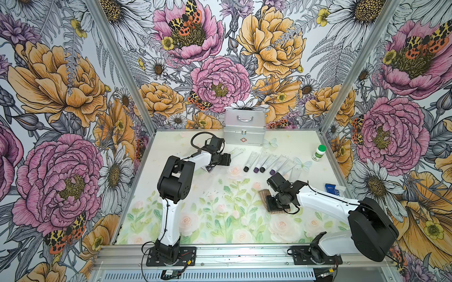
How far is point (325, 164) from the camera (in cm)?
106.2
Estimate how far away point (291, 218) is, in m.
0.864
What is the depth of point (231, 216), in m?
0.864
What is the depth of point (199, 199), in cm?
92.0
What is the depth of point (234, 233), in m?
0.815
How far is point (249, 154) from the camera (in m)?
1.106
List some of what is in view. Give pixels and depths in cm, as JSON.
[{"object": "white bottle green cap", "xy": [317, 155], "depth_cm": 103.4}]
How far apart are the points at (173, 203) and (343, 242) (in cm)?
53.8
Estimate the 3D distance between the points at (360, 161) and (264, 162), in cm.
48.9
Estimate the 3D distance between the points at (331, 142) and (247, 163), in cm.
60.8
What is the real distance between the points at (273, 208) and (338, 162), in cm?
62.4
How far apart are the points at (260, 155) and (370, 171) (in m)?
0.551
